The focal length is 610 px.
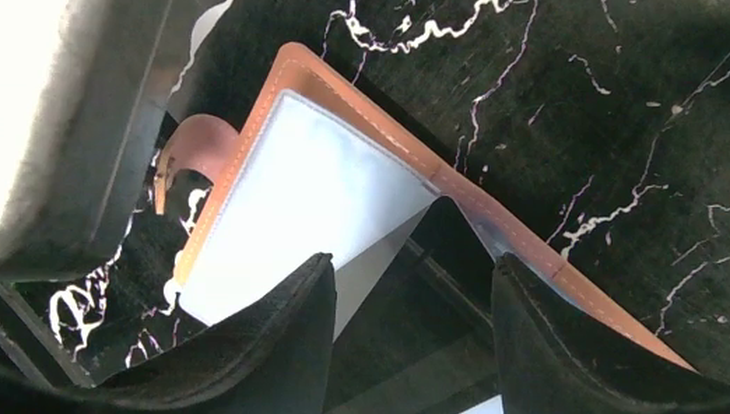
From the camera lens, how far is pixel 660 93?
5.41 inches

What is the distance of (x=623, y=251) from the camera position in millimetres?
151

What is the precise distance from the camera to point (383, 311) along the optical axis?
0.602 feet

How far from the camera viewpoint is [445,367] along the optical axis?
0.178 meters

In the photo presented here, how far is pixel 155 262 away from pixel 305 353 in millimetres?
149

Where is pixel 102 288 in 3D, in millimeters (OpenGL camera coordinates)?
(-108, -34, -263)

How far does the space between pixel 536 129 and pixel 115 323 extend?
0.197 meters

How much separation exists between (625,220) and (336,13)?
0.100 m

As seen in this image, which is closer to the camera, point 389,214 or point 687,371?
point 687,371

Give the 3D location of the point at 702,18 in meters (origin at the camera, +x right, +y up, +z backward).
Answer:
(0.077, 0.043, -0.129)

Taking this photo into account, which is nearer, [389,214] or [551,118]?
[551,118]

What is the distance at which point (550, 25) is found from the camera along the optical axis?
14.7cm

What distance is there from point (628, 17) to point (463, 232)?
69 millimetres

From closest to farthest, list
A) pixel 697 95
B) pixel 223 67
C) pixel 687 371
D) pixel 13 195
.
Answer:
pixel 13 195
pixel 687 371
pixel 697 95
pixel 223 67

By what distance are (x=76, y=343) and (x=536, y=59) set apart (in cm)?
23.7

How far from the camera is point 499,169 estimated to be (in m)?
0.163

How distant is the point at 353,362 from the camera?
0.634ft

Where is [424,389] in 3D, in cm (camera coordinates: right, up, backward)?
(1.8, -5.5, -18.4)

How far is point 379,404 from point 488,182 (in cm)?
8.0

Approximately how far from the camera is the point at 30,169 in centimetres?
5.0

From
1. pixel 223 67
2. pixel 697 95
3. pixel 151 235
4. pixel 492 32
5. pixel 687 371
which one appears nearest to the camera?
pixel 687 371

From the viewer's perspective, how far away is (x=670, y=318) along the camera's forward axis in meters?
0.149

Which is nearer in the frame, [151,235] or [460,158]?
[460,158]
